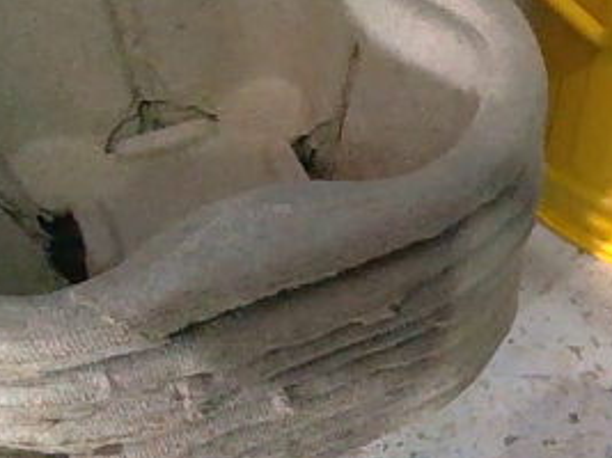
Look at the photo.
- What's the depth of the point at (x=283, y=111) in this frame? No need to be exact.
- 19 cm
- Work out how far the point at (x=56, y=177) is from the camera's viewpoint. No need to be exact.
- 18 cm
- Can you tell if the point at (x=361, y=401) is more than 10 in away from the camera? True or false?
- false
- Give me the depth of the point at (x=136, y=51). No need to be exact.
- 18 cm
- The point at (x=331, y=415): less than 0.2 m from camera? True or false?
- true
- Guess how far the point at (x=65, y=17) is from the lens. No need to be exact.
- 17 cm
